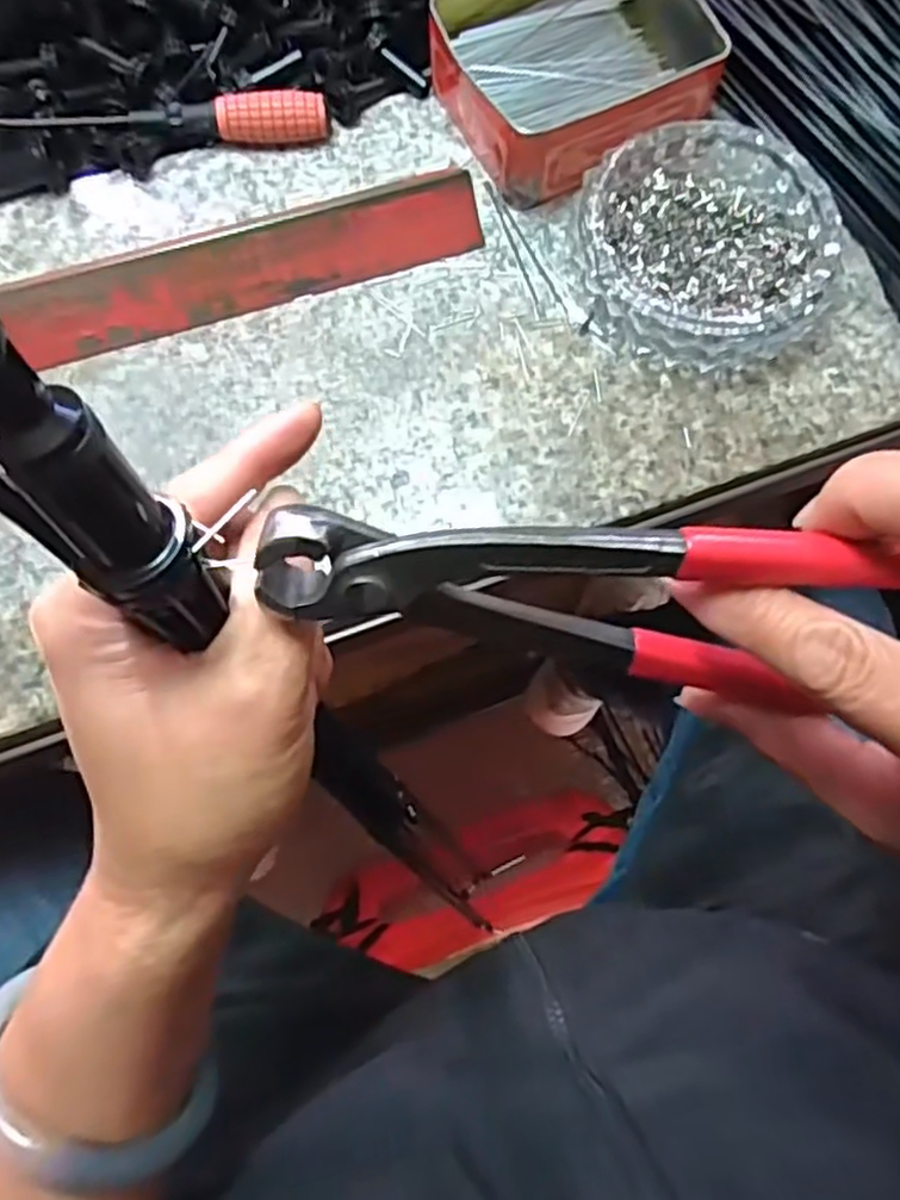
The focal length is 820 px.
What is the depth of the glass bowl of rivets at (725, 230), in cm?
38.8
